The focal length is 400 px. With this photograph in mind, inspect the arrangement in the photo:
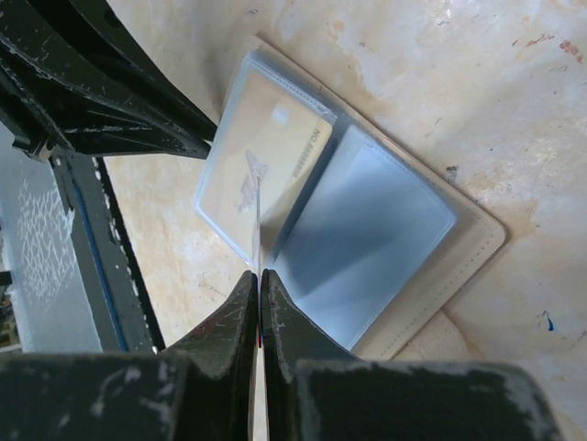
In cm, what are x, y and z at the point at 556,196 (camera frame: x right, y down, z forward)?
(8.2, -0.8, 12.7)

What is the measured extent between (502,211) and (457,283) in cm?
3.1

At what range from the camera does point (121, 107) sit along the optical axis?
0.190 meters

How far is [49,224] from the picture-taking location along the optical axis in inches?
20.29

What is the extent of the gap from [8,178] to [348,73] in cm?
73.5

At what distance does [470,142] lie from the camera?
14.3 centimetres

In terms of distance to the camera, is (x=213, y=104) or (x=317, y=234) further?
(x=213, y=104)

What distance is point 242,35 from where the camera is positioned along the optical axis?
220 mm

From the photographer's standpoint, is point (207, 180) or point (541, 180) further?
point (207, 180)

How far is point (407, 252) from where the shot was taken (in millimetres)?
155

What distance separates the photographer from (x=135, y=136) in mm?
222

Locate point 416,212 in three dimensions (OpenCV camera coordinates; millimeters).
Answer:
(46, -3, 151)

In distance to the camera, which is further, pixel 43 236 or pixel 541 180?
pixel 43 236

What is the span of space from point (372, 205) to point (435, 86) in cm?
5.0

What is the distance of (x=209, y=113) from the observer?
250 millimetres

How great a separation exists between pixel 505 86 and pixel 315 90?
0.081 meters

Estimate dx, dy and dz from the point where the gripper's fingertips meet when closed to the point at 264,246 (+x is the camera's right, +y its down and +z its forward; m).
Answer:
(-0.003, -0.008, 0.055)

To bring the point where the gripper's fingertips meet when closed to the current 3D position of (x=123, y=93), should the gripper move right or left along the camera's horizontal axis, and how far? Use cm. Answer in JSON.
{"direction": "left", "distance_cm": 7.1}

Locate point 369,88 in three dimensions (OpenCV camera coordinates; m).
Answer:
(0.032, -0.055, 0.169)

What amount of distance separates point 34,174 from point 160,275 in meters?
0.366

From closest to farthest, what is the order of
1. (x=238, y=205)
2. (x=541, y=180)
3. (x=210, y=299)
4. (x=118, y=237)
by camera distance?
(x=541, y=180) < (x=238, y=205) < (x=210, y=299) < (x=118, y=237)

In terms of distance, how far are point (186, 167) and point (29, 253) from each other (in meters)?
0.495

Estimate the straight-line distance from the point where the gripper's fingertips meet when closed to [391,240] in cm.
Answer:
5.4

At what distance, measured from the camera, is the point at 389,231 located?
0.160 m

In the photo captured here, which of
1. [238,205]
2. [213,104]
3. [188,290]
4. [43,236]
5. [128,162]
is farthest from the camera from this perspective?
[43,236]

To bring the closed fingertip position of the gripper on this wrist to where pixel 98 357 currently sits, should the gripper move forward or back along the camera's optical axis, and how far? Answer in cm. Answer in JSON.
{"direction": "back", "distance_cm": 11.6}

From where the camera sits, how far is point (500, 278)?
0.141m
